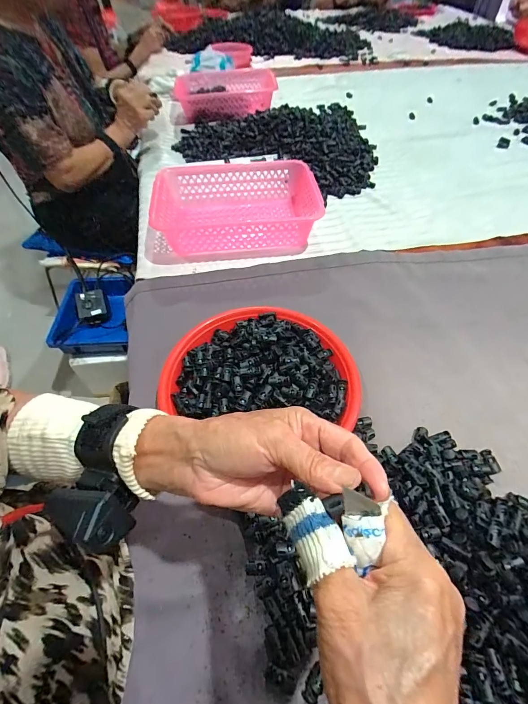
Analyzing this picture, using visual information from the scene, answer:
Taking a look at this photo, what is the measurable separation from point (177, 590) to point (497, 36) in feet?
8.246

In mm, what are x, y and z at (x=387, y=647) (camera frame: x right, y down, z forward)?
(50, 120, 135)

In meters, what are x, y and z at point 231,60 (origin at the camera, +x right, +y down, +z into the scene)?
(-0.124, -1.094, 1.254)

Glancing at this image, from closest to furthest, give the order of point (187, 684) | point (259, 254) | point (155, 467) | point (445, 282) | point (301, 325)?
1. point (155, 467)
2. point (187, 684)
3. point (301, 325)
4. point (445, 282)
5. point (259, 254)

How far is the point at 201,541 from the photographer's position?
1.162 ft

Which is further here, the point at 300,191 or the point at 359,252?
the point at 300,191

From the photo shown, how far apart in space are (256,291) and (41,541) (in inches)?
17.17

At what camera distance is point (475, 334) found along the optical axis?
0.523m

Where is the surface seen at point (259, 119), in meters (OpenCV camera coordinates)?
(-0.013, -0.625, 0.899)

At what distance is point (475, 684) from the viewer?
0.265 meters

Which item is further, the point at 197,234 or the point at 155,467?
the point at 197,234

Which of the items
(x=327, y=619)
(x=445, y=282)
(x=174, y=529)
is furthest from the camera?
(x=445, y=282)

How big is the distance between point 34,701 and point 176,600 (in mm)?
118

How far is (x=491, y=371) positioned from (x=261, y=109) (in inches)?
39.48

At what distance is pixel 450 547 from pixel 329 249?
1.656 ft

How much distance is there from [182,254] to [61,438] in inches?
18.08

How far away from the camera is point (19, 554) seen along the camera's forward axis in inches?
10.65

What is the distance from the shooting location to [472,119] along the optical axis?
3.265ft

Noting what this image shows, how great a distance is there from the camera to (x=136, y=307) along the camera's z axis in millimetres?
584

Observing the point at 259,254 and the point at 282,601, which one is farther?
the point at 259,254

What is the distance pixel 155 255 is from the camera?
0.645m

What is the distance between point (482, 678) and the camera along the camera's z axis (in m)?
0.265

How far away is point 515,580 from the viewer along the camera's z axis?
11.72 inches
